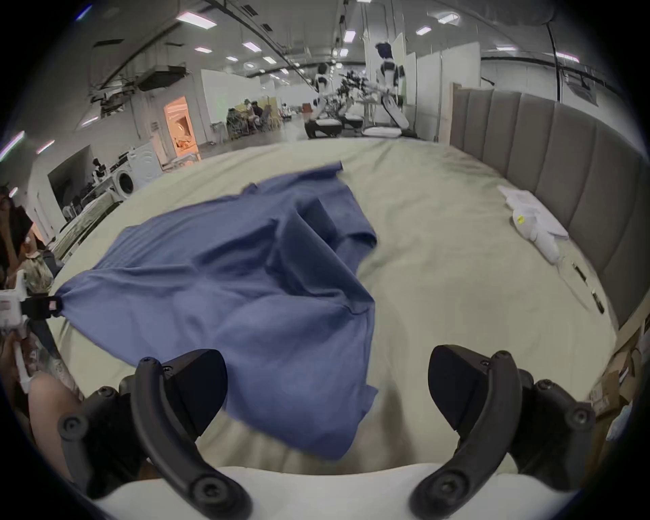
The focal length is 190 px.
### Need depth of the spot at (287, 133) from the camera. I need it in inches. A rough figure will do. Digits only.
183

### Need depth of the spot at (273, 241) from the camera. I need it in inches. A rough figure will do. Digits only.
9

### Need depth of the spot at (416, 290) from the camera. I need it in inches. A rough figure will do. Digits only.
7

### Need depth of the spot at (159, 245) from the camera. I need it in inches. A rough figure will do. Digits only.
10

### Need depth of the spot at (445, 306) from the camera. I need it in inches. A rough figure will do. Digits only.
6

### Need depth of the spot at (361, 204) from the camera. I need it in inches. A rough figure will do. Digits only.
12

